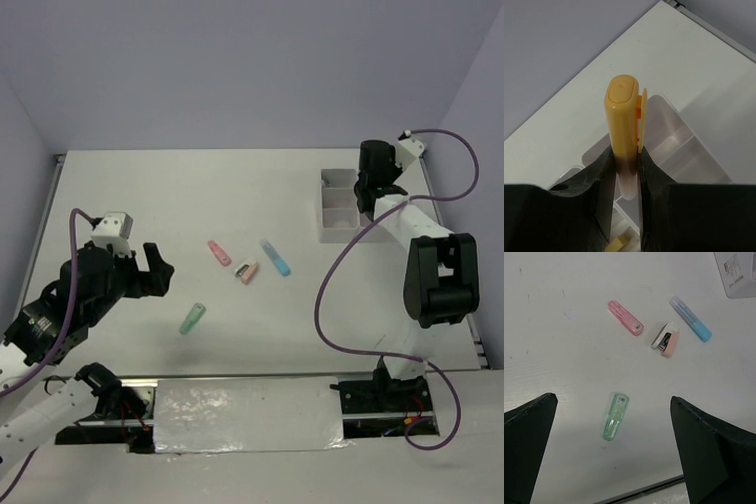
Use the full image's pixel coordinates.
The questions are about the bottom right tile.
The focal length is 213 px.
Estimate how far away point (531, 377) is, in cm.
35.9
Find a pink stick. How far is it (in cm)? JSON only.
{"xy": [625, 317], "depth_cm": 41.3}
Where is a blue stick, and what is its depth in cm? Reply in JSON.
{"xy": [696, 326], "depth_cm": 44.8}
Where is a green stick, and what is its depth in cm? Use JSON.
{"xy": [616, 416], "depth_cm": 37.1}
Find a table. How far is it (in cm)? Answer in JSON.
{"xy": [577, 390], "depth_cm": 37.4}
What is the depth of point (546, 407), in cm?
13.4
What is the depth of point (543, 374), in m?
0.365
